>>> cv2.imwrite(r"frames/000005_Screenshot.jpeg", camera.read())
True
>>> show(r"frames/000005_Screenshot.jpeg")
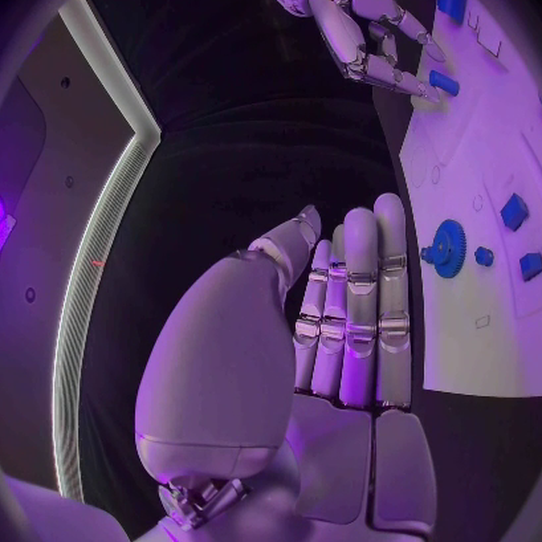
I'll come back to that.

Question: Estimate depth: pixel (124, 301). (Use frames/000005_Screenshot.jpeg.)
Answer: about 84.2 centimetres

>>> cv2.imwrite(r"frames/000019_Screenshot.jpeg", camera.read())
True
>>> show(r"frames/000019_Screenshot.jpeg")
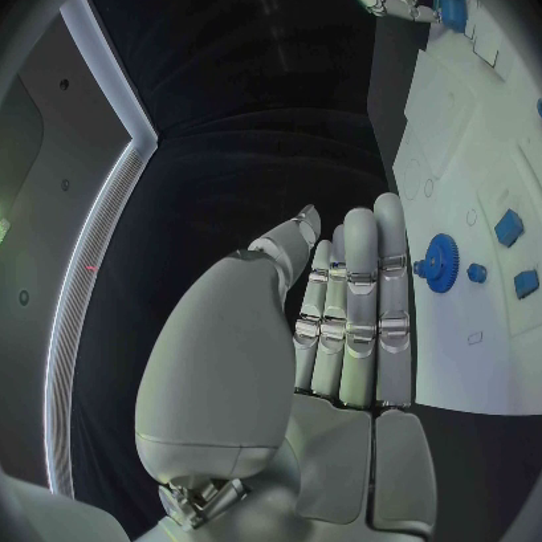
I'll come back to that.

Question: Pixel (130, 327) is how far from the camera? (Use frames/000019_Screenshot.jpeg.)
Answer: about 73.7 centimetres

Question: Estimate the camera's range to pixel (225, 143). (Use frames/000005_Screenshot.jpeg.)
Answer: about 96.0 centimetres

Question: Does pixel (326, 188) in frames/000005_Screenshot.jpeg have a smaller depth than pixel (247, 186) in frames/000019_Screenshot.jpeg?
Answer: yes

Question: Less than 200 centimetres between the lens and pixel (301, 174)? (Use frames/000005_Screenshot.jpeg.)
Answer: yes

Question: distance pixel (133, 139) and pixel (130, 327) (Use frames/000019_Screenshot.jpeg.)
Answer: about 151.3 centimetres

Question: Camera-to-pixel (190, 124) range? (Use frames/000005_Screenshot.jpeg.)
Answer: about 126.8 centimetres

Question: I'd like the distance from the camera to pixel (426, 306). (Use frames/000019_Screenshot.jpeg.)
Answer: about 20.5 centimetres

